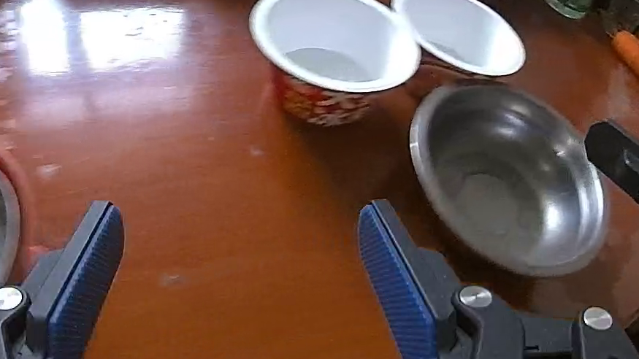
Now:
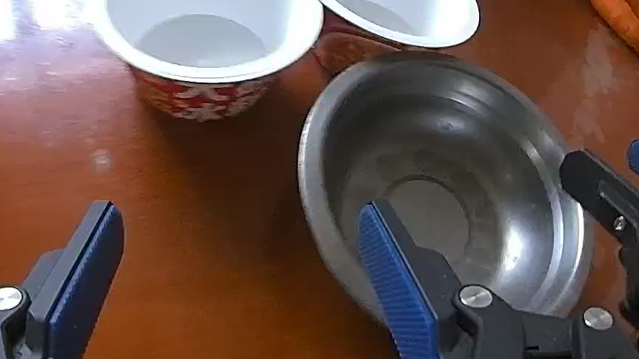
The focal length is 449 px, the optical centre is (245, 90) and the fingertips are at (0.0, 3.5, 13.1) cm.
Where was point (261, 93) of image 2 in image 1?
[371, 106]
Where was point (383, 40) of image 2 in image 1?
[458, 69]
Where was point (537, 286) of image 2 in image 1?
[569, 252]
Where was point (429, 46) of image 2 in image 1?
[488, 74]
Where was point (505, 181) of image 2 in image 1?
[544, 176]
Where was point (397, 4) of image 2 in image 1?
[463, 43]
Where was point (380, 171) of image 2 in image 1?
[457, 164]
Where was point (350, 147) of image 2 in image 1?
[436, 145]
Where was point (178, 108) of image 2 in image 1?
[315, 114]
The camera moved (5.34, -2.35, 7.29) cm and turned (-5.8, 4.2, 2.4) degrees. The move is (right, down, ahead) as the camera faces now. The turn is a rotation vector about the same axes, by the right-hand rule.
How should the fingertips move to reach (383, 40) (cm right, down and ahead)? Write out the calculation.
Match in image 1: (458, 69)
Lens distortion: too large to triangulate
Depth ~ 20.8 cm
Right of the camera ~ 6.7 cm
Down from the camera ~ -2.4 cm
From the fingertips = (right, down, depth) - fingertips = (6.7, -2.4, 20.8) - (0.0, 3.5, 13.1) = (6.7, -5.9, 7.7) cm
If I closed now, would that point be between the fingertips? no
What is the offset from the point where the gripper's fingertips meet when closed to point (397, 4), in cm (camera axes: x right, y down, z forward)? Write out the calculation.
Match in image 1: (463, 43)
Lens distortion: too large to triangulate
Depth ~ 28.2 cm
Right of the camera ~ 10.1 cm
Down from the camera ~ -5.7 cm
From the fingertips = (right, down, depth) - fingertips = (10.1, -5.7, 28.2) - (0.0, 3.5, 13.1) = (10.1, -9.2, 15.1) cm
If I closed now, would that point be between the fingertips? no
